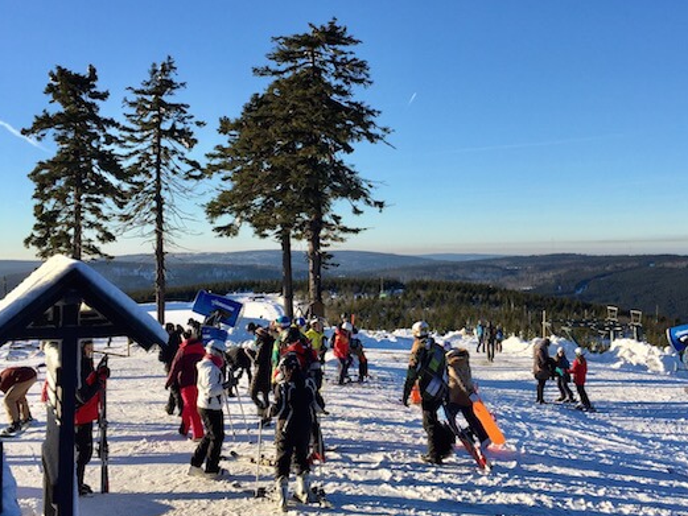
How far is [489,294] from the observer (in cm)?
5717

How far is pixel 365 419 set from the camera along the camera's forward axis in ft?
39.4

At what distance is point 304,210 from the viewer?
2309cm

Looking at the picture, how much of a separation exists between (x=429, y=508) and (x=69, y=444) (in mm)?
4311

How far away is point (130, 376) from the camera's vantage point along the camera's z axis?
60.7 feet

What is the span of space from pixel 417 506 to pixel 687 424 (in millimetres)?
10854

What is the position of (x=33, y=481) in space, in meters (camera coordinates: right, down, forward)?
(-4.38, 3.15, 8.15)

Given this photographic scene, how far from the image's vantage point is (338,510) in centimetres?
689

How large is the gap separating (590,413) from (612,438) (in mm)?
3108

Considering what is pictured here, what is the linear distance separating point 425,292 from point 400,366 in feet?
106

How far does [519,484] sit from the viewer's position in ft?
26.5

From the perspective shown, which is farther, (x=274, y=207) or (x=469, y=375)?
(x=274, y=207)

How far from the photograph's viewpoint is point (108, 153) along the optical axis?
2721 cm

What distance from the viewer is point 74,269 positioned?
490 centimetres

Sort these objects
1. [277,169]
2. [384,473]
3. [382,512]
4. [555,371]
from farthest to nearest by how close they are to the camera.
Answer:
[277,169], [555,371], [384,473], [382,512]

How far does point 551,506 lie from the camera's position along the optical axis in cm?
729

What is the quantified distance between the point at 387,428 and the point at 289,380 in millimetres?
4917

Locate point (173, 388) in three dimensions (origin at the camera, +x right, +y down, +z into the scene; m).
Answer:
(-3.21, 2.47, 10.68)

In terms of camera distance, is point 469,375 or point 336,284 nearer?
point 469,375

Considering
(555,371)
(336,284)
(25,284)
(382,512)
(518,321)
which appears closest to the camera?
(25,284)

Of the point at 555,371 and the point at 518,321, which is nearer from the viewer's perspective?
the point at 555,371

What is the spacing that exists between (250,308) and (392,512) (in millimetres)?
35083

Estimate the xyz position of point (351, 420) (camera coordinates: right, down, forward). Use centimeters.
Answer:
(19, 348, 1186)
